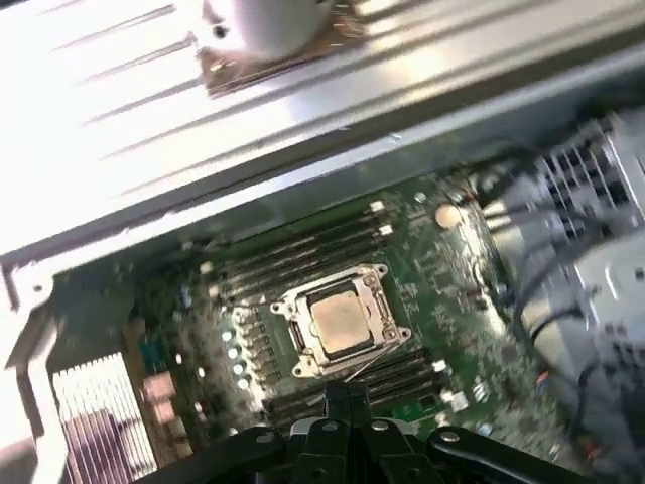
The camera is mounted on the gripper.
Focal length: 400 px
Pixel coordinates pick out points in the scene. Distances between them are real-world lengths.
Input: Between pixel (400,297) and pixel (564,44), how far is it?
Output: 11.0 in
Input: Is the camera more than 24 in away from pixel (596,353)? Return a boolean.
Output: false
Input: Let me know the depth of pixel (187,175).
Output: 14.7 in
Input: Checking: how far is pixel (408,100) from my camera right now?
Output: 14.6 in
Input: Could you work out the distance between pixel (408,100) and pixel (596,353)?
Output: 10.9 in
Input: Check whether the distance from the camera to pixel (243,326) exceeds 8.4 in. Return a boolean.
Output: true
